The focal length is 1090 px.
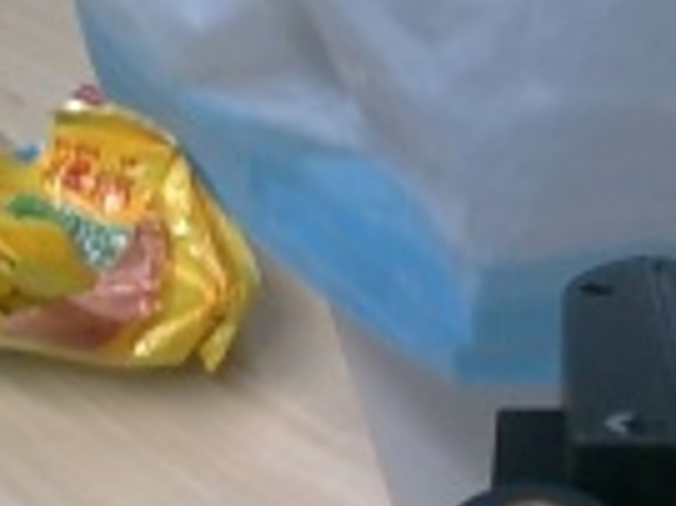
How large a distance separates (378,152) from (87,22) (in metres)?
0.072

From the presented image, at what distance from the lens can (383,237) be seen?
17.6cm

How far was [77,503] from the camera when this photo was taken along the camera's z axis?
370mm

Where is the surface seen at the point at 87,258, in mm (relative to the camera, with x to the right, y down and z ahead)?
(-81, 2, 385)

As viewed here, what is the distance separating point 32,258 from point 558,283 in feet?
0.808

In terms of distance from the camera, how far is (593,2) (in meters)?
0.128

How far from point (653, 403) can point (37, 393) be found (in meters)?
0.357

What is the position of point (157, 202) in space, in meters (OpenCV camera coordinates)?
(-0.059, -0.017, 0.392)

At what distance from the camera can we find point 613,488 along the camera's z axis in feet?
0.252

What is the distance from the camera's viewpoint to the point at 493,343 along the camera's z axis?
0.173 metres

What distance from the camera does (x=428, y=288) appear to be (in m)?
0.174

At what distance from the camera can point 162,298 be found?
375mm

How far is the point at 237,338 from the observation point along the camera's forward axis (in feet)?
1.353

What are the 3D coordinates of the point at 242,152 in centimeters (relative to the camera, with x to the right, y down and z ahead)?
(-1.5, -1.7, 18.7)

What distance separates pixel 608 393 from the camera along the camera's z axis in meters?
0.084

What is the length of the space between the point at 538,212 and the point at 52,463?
0.273m
